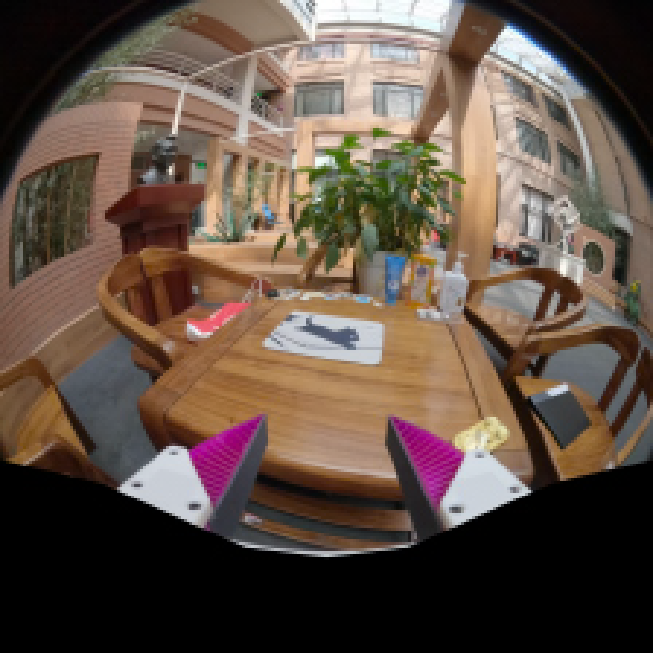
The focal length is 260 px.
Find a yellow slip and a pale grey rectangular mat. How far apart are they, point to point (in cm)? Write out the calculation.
Yellow slip: pixel (485, 435), depth: about 30.3 cm
Pale grey rectangular mat: pixel (316, 342), depth: about 58.0 cm
Difference across the image: about 29.3 cm
Depth difference = 58.0 - 30.3 = 27.7 cm
Distance = sqrt(difference across the image^2 + depth difference^2) = sqrt(29.3^2 + 27.7^2) = 40.3 cm
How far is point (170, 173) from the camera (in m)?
1.29
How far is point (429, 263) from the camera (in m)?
0.72
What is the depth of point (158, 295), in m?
1.01
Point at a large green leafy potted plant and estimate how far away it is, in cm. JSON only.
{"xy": [380, 199], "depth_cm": 114.1}
